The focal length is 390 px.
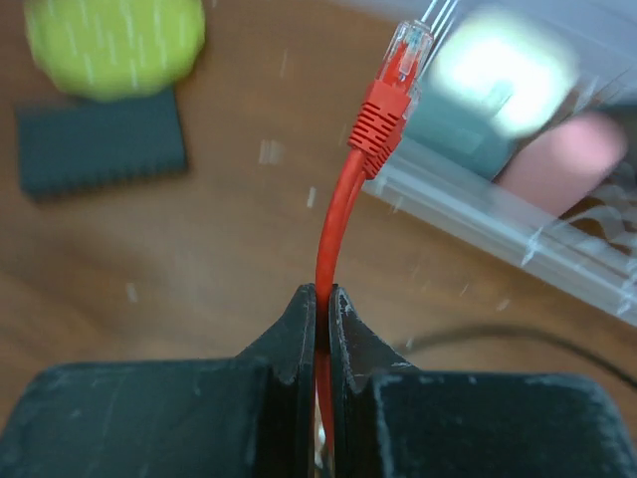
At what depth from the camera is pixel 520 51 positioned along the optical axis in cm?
44.6

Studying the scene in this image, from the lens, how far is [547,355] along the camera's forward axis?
1.313 feet

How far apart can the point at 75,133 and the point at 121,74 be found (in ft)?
0.320

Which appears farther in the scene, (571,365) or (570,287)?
(570,287)

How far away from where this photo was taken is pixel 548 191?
35.5 centimetres

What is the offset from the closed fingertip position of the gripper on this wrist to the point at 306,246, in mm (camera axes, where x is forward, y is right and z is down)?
(262, -20, -17)

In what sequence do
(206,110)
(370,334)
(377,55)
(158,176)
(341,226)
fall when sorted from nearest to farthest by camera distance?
(370,334), (341,226), (158,176), (206,110), (377,55)

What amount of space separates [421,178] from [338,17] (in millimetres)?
270

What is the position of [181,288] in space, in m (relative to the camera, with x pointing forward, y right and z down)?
(0.384, -0.143, 0.042)

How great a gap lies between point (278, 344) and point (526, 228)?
0.393 m

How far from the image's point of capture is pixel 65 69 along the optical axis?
1.449ft

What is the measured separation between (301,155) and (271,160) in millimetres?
34

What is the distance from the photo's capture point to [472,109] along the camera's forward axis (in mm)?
372

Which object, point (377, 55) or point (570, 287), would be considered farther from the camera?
point (377, 55)

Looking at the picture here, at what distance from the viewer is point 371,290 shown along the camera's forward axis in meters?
0.403

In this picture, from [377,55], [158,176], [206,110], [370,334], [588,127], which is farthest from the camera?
[377,55]

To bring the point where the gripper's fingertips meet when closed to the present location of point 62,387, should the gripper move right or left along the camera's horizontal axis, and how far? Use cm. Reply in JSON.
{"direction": "left", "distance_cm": 2.1}

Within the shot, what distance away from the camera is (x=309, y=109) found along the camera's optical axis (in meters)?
0.469

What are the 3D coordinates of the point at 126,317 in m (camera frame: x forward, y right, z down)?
(0.370, -0.190, 0.068)

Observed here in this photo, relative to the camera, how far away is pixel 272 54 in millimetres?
491

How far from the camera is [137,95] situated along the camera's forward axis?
1.391 ft

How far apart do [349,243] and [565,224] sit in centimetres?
23.3

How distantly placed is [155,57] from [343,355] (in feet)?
1.624

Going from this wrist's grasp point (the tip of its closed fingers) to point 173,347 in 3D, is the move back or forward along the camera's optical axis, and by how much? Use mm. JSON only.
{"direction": "forward", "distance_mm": 216}

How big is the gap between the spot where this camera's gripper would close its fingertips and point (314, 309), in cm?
3.1

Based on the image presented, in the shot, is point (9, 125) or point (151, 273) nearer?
point (151, 273)

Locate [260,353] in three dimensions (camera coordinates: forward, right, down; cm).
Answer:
(8.5, -1.4, 2.3)
